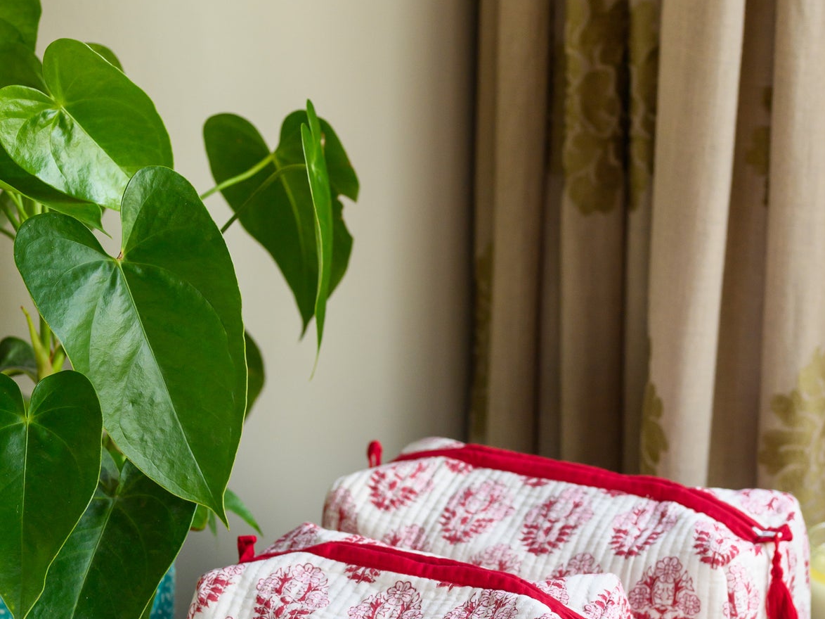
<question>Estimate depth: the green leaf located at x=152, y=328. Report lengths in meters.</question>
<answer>0.858 meters.</answer>
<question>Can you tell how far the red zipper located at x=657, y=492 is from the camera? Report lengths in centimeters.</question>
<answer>Roughly 103.0 centimeters from the viewpoint.</answer>
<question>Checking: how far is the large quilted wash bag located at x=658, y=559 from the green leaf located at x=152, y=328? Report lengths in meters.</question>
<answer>Close to 0.272 meters.</answer>
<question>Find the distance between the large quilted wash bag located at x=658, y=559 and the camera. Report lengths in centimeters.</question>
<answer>Roughly 98.4 centimeters from the viewpoint.</answer>
